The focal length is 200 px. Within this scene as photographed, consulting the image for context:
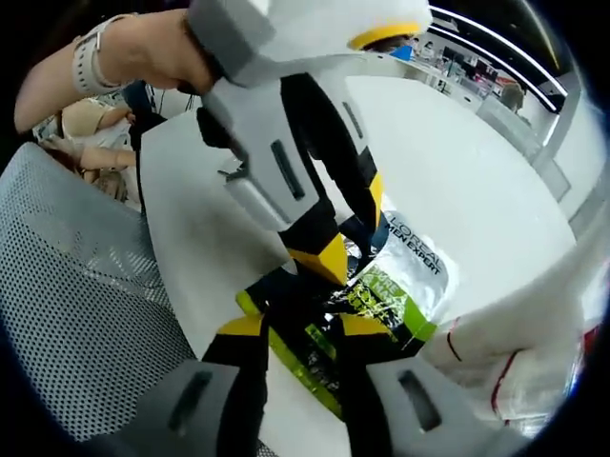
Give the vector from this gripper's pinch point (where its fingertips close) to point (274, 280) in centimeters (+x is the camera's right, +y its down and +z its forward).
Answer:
(-3.2, -1.9, 1.0)

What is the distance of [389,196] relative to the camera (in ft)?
0.624

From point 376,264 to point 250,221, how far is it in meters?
0.109

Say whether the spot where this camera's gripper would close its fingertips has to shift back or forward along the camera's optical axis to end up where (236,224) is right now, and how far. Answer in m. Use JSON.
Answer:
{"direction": "forward", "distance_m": 0.036}

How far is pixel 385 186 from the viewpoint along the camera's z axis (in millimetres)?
199

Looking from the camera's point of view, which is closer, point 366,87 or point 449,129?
point 449,129

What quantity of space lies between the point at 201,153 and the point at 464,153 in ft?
1.471

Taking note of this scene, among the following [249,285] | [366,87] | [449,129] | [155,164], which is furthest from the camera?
[366,87]

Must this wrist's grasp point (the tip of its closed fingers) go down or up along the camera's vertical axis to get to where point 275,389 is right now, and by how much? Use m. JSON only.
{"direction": "down", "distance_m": 0.047}

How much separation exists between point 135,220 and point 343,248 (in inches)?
7.99

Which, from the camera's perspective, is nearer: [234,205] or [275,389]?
[275,389]

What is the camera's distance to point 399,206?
0.601 ft

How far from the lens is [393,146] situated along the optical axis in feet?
0.815

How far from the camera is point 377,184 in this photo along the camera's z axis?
0.439 ft

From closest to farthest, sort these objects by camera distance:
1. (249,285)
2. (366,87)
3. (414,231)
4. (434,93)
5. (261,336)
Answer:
(261,336) < (249,285) < (414,231) < (366,87) < (434,93)

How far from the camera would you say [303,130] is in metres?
0.119

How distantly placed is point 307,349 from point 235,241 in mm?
98

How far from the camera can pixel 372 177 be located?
12.8 cm

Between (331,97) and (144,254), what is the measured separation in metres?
0.199

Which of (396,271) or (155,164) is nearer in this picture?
(396,271)

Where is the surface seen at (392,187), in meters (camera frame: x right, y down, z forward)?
(0.096, -0.045, 0.199)

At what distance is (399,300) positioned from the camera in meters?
0.129

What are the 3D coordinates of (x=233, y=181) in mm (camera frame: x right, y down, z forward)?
(-26, -17, 70)

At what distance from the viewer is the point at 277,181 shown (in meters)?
0.075

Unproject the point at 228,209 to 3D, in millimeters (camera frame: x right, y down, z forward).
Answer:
(-68, -17, 172)

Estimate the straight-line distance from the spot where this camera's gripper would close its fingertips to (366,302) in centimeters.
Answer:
3.3

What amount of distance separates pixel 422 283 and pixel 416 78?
3.176m
